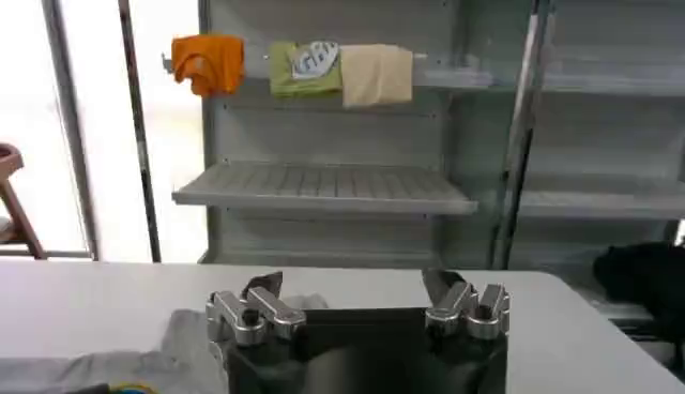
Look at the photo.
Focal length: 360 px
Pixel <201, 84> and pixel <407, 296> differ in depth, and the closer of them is pixel <407, 296>.
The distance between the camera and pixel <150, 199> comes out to 0.933 m.
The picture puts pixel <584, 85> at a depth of 0.962 m.
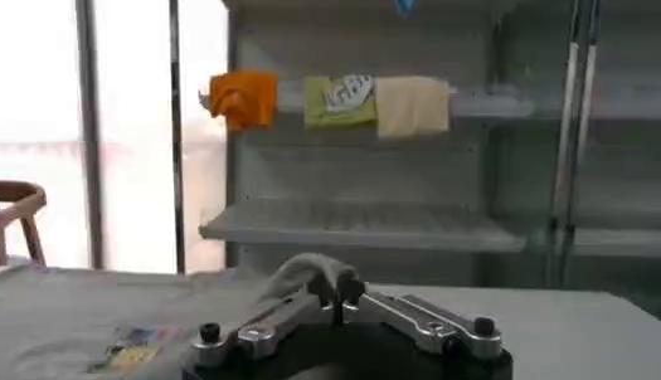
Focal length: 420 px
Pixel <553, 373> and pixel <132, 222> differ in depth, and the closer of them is pixel <553, 373>.
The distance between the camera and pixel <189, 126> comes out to 1.735 m.
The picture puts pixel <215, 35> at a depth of 1.672 m.
